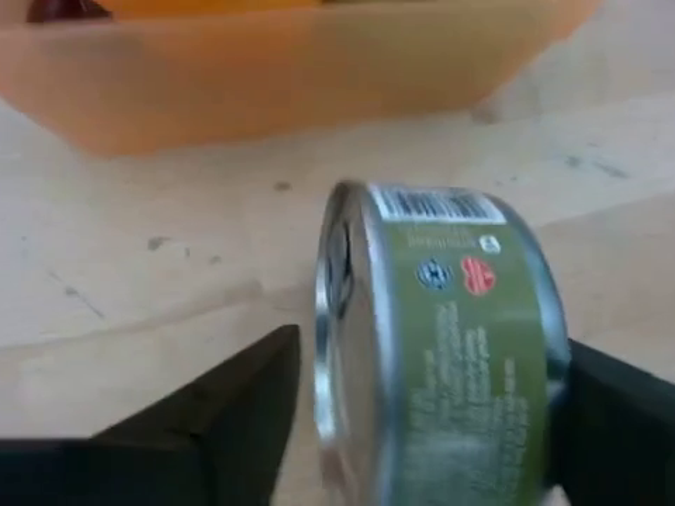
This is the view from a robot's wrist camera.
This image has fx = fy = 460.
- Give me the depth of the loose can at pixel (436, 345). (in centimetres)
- 7.3 cm.
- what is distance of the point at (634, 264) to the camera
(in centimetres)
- The point at (634, 264) sits about 18.1 cm away.
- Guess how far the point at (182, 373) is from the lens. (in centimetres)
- 15.0 cm.
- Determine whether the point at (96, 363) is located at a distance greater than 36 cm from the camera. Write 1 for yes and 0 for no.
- 0
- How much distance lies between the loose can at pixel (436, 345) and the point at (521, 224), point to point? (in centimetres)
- Best guess: 3.3 cm.
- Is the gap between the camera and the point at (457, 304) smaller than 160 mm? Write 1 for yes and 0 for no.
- 1
